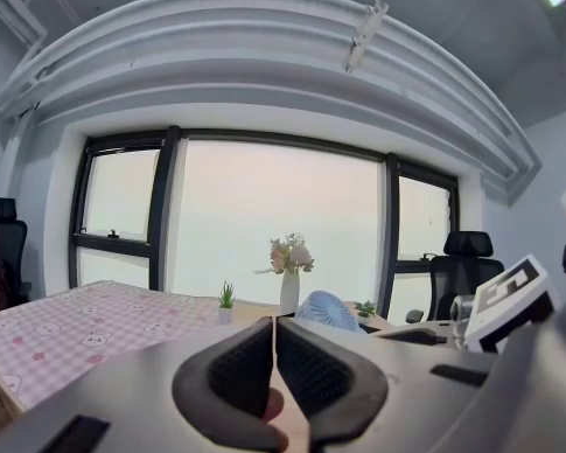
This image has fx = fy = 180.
- Find the distance between point 261,200 and the camera.
1) 2.12 meters
2) 1.21 meters
- 2
- Depth estimate for point 182,164, please.
1) 1.94 meters
2) 3.31 meters
3) 1.14 meters
- 3
- Distance of point 384,222 from the lens?
1) 0.73 meters
2) 1.28 meters
3) 3.93 meters
4) 2.24 meters
- 2
- Depth of point 326,272 from the viewer?
1) 1.24 meters
2) 0.82 meters
- 1
- what depth is point 405,286 at
1) 2.19 meters
2) 1.28 meters
3) 3.74 meters
- 2
- Please tell me the depth of point 358,192 as seen from the camera.
1) 0.92 meters
2) 1.30 meters
- 2
